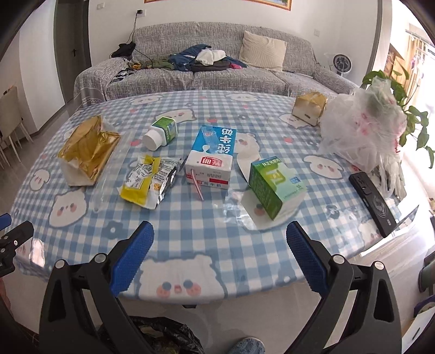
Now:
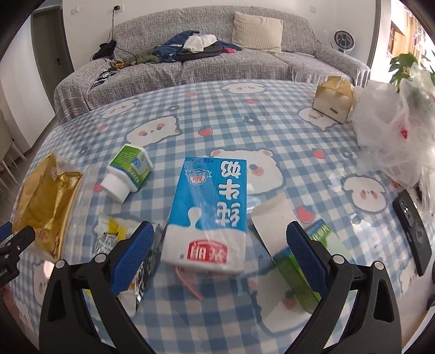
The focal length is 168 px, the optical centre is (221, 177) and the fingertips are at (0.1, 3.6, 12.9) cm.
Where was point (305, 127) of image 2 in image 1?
[282, 125]
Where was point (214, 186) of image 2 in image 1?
[217, 137]
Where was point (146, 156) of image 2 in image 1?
[175, 125]
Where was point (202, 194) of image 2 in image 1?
[210, 140]
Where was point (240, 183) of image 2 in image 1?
[231, 137]
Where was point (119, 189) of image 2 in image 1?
[157, 139]
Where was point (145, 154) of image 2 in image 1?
[175, 124]
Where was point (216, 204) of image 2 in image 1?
[218, 144]
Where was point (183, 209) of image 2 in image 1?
[200, 145]
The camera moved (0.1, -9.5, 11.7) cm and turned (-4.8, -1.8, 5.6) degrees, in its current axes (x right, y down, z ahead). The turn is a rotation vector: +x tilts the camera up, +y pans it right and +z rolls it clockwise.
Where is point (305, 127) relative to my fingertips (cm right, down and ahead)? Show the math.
Same point in image 1: (282, 125)
Lens distortion: large, but it mostly cancels out here
Corrected for the turn = (282, 125) rotated by (4.8, 1.8, -5.6) degrees = (284, 102)
Disparity in y = 102 − 127 = -25 px
Pixels from centre = 102 − 177 = -75 px
Depth = (focal length × move down − pixels from centre × move ahead) ÷ disparity = (168 × (-9.5) − (-75) × 11.7) ÷ (-25) = (-1596 − (-877.5)) ÷ (-25) = -718.5 ÷ (-25) = 28.7 cm
Right of the camera ≈ 16.3 cm
Down from the camera ≈ -9.6 cm
From the fingertips = (right, down, depth) − fingertips = (16.3, -9.6, 28.7) − (0.1, 3.6, 12.9) = (16.2, -13.2, 15.8) cm
Is that point where the fingertips would close? no
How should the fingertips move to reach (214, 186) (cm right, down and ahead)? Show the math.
Same point in image 1: (217, 137)
Lens distortion: small
Corrected for the turn = (217, 137) rotated by (4.8, 1.8, -5.6) degrees = (218, 122)
Disparity in y = 122 − 186 = -64 px
Pixels from centre = 122 − 177 = -55 px
Depth = (focal length × move down − pixels from centre × move ahead) ÷ disparity = (168 × (-9.5) − (-55) × 11.7) ÷ (-64) = (-1596 − (-643.5)) ÷ (-64) = -952.5 ÷ (-64) = 14.9 cm
Right of the camera = (x − centre x) × depth ÷ focal length = (214 − 221) × 14.9 ÷ 168 = -0.6 cm
Down from the camera = (y − centre y) × depth ÷ focal length = (186 − 177) × 14.9 ÷ 168 = 0.8 cm
From the fingertips = (right, down, depth) − fingertips = (-0.6, 0.8, 14.9) − (0.1, 3.6, 12.9) = (-0.7, -2.8, 2.0) cm
Is that point where the fingertips would close? no
